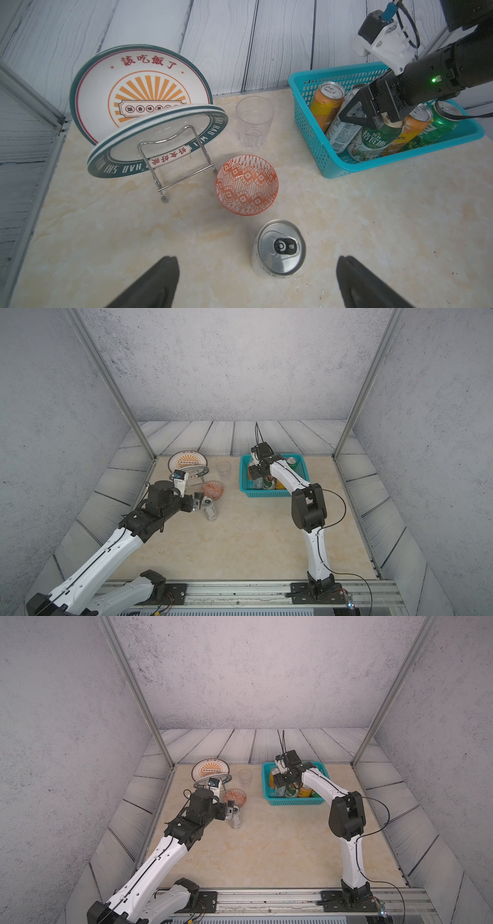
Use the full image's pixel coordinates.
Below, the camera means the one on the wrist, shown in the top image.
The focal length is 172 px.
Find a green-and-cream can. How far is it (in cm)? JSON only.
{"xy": [373, 144], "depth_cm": 35.4}
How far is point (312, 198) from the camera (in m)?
0.36
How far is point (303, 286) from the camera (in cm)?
28.6
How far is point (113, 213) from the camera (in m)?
0.32
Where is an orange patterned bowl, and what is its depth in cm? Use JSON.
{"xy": [247, 185], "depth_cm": 35.8}
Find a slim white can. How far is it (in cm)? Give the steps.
Position in the image: (278, 248)
Edges: (253, 245), (305, 254)
Apparent size = sqrt((305 - 253)**2 + (254 - 245)**2) = 53 px
True size ~ 5.5 cm
Depth = focal length * true size / apparent size = 172 * 5.5 / 53 = 17.8 cm
